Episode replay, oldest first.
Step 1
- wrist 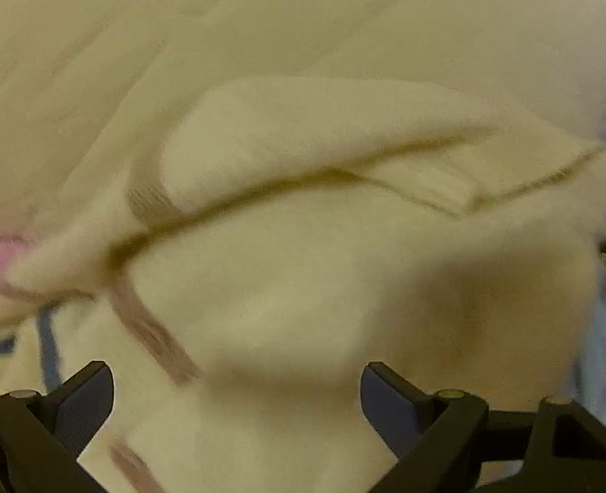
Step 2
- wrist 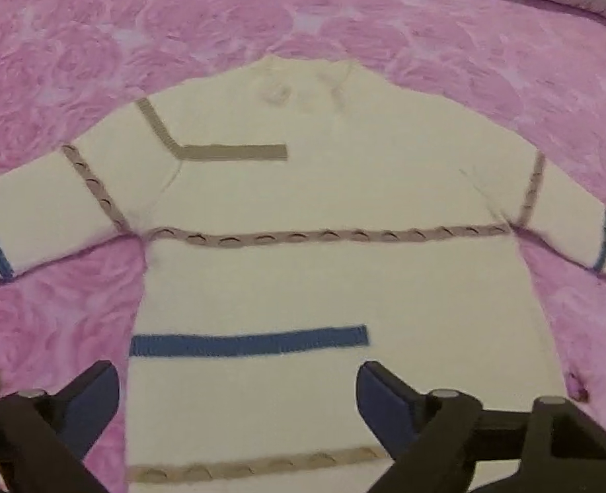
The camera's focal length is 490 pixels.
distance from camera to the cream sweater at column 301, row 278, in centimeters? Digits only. 48.6
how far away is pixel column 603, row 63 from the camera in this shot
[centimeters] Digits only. 84.5
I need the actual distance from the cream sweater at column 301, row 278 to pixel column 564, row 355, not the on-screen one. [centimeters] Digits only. 32.0
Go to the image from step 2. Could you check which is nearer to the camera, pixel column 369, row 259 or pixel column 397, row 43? pixel column 369, row 259
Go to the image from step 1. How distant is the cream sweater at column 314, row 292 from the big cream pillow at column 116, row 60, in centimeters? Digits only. 18.4
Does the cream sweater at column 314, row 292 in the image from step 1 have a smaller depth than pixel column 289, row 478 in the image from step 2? yes
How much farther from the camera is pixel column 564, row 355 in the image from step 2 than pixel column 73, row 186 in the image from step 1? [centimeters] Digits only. 18.8
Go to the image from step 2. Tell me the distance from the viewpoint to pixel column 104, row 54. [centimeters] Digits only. 61.9
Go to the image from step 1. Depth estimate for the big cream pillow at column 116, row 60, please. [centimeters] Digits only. 26.6
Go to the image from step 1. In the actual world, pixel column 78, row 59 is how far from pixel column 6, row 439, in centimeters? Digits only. 26.1
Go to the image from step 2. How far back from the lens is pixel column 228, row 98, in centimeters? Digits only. 59.7
